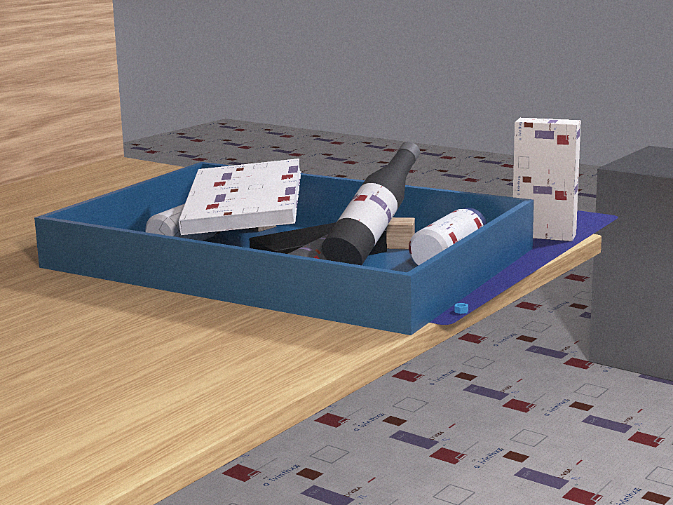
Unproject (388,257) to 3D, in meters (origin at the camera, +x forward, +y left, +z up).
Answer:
(1.708, -0.076, -0.008)

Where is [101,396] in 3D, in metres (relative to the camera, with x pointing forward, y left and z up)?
(1.262, 0.251, -0.154)

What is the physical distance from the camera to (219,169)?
1.870 m

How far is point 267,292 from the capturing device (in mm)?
1508

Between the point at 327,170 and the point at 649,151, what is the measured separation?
2.871 m

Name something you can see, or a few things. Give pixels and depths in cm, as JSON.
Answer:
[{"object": "bottle", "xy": [370, 210], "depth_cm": 158.0}, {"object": "jar", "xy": [444, 233], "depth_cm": 162.3}]

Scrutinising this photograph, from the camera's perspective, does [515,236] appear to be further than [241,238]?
No

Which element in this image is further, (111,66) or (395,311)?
(111,66)

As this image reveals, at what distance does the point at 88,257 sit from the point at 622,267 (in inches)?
90.65

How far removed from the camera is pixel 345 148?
22.875 feet

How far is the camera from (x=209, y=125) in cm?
773.9

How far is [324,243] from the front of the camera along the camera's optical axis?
1.562 meters

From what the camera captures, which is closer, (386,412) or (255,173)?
(255,173)

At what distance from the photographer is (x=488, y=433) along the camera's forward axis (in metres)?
3.280

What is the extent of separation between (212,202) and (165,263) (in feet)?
0.559

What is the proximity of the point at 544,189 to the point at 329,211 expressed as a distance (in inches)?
13.74

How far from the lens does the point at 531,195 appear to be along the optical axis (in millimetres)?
1779

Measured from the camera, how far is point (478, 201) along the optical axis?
1759mm
